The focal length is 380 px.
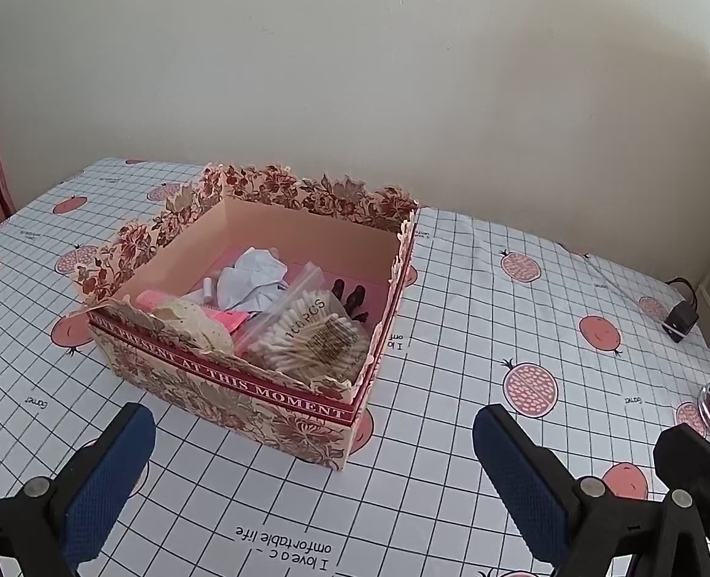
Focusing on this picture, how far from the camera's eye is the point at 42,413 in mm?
243

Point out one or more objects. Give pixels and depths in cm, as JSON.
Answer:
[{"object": "tabletop", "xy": [467, 356], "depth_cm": 36.3}]

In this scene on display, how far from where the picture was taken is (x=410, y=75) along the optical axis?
536 millimetres

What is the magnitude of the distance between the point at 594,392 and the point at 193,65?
33.00 inches

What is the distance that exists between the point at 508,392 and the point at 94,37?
1.059 meters

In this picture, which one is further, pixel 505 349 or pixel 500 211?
pixel 500 211

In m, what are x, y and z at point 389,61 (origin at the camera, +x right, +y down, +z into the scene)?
(0.065, -0.366, 0.530)

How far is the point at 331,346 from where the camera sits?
262 millimetres

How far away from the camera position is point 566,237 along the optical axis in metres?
0.613

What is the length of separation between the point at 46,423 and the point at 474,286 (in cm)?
48.8

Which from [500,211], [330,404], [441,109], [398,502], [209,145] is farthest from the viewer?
[209,145]

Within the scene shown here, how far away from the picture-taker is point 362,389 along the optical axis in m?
0.222

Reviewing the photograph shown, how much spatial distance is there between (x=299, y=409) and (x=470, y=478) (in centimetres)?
15.5

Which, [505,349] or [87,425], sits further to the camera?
[505,349]

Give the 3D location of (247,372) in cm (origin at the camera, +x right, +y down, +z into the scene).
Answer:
(-6.1, 4.9, 20.8)

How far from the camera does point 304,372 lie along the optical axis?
25.6 cm

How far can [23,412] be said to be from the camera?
0.777ft

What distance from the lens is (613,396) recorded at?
0.333 m
